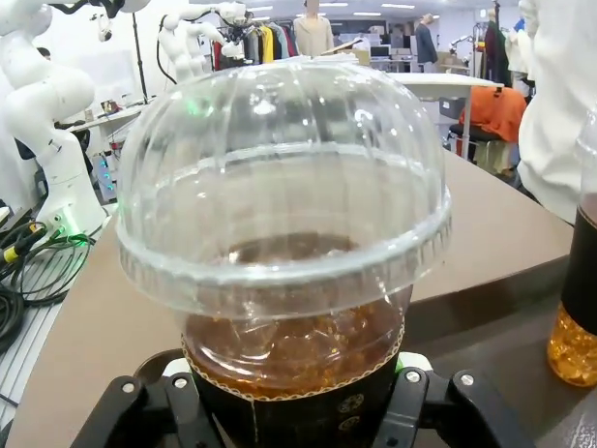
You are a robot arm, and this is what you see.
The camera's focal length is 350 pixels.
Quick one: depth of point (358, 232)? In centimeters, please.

7.9 centimeters

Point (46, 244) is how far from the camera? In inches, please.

25.9 inches

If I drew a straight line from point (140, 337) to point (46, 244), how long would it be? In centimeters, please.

60.2 centimeters

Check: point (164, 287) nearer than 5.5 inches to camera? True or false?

true

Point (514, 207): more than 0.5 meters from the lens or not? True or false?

false

